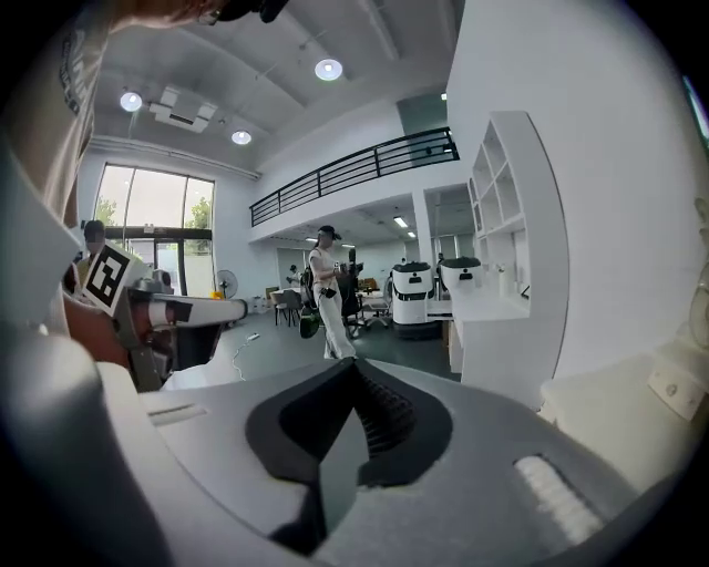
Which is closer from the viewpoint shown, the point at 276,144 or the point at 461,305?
the point at 461,305

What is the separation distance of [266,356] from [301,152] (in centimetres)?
478.9

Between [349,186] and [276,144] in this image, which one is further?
[276,144]

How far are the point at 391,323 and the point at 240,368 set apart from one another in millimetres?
2350

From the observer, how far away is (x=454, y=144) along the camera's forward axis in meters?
2.297

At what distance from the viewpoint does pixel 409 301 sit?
213.6 cm

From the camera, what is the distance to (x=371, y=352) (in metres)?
2.004

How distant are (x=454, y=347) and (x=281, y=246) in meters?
5.797

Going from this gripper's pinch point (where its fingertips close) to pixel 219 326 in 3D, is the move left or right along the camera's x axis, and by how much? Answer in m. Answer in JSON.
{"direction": "left", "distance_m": 0.147}

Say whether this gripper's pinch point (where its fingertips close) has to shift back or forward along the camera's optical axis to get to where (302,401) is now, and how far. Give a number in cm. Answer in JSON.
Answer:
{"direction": "back", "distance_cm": 4.6}

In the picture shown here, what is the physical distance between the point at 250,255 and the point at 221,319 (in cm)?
573.0

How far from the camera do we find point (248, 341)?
8.455ft

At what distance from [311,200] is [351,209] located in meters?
1.083

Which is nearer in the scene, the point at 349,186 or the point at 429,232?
the point at 429,232

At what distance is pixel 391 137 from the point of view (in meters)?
2.851

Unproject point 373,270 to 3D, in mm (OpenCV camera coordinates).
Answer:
(676, -222, 5705)

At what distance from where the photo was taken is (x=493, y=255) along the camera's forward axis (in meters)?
1.141

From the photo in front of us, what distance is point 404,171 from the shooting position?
271.8 centimetres

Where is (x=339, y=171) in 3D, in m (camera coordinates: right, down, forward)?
(-0.328, -2.381, 3.381)

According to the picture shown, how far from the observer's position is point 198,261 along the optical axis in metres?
3.704

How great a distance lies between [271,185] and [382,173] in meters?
3.345

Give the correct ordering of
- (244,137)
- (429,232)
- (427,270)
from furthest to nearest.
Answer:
(244,137) → (429,232) → (427,270)

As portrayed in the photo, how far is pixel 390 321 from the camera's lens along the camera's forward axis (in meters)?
2.831

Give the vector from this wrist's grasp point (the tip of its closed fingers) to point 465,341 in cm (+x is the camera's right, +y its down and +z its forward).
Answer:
(58.5, 28.1, 63.5)

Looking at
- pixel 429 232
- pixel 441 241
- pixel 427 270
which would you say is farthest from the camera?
pixel 441 241

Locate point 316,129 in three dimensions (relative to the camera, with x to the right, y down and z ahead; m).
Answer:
(-0.995, -3.898, 3.492)

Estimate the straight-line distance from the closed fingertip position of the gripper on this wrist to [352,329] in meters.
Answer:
2.884
